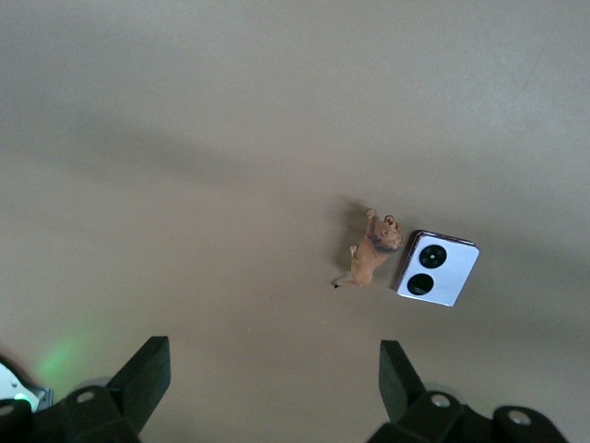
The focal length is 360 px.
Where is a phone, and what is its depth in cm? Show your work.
Pixel: (439, 269)
Edges: (403, 255), (466, 281)
Size in the image = sqrt((466 - 403)^2 + (281 - 255)^2) = 68 px
Real size: about 8.0 cm
Distance from the camera = focal length * real size / size in the image = 360 * 8.0 / 68 = 42.4 cm
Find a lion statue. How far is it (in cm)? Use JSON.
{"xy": [372, 254], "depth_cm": 37.7}
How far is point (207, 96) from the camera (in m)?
0.37
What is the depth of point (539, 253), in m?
0.42
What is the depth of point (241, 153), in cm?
39.5
